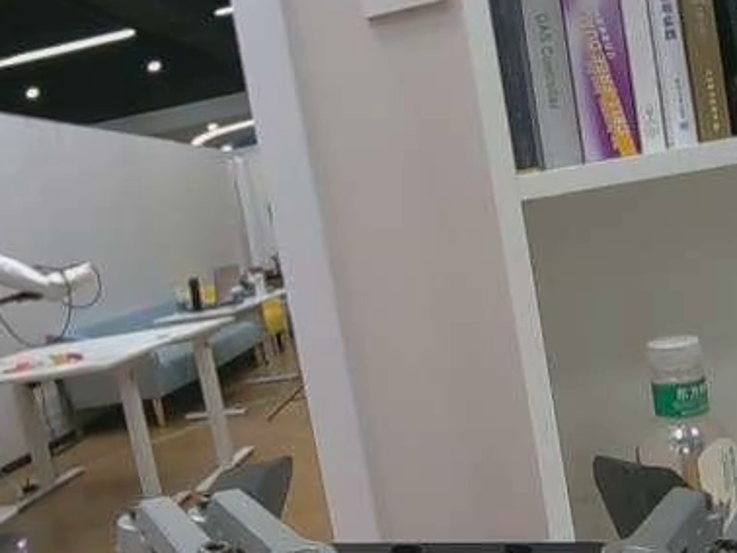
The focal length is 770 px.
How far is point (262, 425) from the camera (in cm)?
459.1
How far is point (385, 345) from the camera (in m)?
0.831
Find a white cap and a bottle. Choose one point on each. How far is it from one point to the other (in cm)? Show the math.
White cap: at (673, 353), depth ≈ 57.2 cm
Bottle: at (687, 444), depth ≈ 57.1 cm
Gap across the image ≈ 6.9 cm
Depth gap = 57.2 − 57.1 = 0.1 cm
Distance = √(gap across the image² + depth gap²) = √(6.9² + 0.1²) = 6.9 cm
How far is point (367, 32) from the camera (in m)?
0.790
